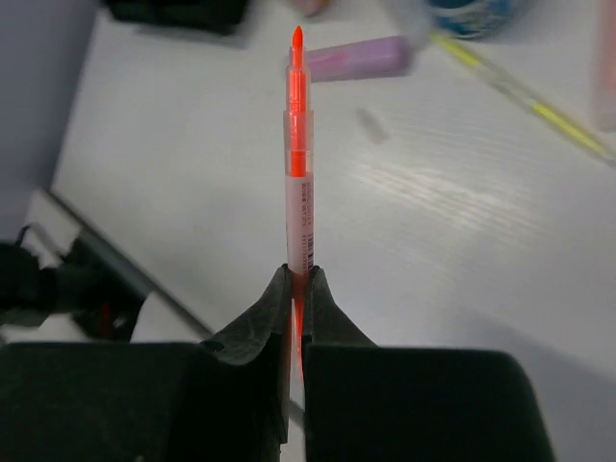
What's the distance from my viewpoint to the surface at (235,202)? 37.5 cm
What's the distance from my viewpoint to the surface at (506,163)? 23.7 cm
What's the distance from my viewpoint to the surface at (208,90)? 42.1 cm
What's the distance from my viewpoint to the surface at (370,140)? 29.6 cm
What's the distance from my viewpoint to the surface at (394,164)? 28.2 cm
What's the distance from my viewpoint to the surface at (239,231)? 36.8 cm
